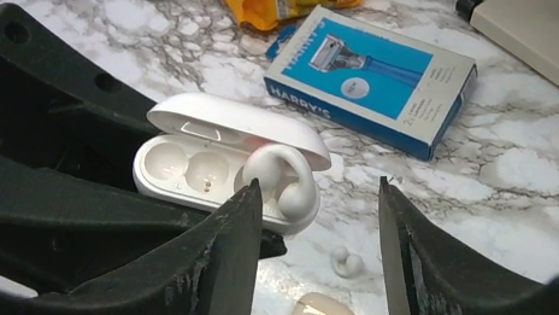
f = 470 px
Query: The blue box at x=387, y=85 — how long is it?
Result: Roughly 19.6 centimeters.
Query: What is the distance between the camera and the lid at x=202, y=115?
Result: Roughly 15.7 centimeters.
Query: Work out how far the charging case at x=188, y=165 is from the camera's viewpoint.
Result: Roughly 16.6 centimeters.
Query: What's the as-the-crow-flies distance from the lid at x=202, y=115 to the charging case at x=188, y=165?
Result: Roughly 2.1 centimeters.
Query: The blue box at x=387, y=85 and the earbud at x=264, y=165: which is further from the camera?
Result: The blue box.
